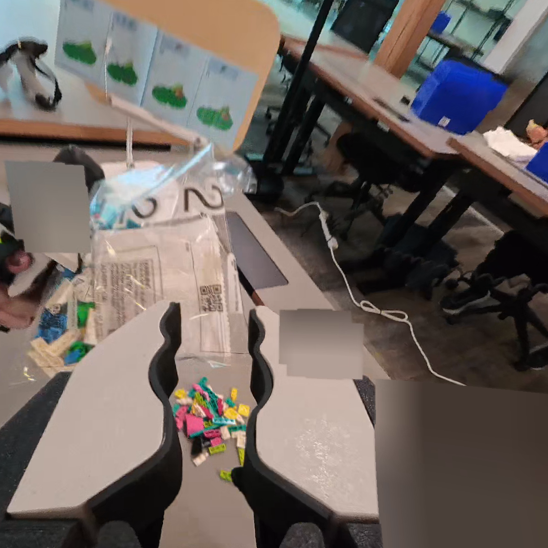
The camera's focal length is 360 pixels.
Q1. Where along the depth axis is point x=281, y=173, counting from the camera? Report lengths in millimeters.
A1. 2982 millimeters

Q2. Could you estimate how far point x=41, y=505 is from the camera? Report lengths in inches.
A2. 2 inches

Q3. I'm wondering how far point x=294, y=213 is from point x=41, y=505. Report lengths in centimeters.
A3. 257 centimeters

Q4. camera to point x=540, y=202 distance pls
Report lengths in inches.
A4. 59 inches

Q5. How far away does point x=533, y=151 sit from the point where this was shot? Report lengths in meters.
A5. 1.84 meters

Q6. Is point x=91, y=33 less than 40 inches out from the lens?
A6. yep

